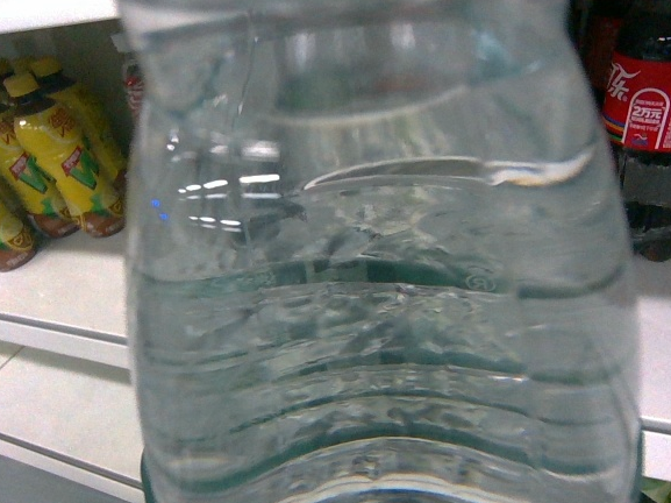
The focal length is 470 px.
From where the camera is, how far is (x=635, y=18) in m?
0.311

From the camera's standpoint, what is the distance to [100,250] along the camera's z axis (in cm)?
58.8

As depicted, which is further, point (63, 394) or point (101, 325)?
point (63, 394)

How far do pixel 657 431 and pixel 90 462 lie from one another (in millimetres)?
676

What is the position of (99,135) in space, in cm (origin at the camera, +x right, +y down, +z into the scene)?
(-30.1, -14.7, 59.5)

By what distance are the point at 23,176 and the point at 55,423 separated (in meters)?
0.383

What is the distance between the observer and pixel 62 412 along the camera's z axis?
716mm

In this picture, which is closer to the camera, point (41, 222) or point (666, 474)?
point (666, 474)

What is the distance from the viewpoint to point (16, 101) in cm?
51.5

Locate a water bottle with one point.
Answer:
[380, 330]

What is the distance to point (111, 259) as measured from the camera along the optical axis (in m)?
0.568

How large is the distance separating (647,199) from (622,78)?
0.092m

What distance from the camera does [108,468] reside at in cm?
62.6

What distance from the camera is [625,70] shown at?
0.317 metres

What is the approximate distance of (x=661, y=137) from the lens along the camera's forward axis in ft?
1.042

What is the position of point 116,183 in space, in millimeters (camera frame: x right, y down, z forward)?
(-288, -89, 614)

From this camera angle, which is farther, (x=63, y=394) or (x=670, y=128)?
(x=63, y=394)

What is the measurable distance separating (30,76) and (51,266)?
0.223m
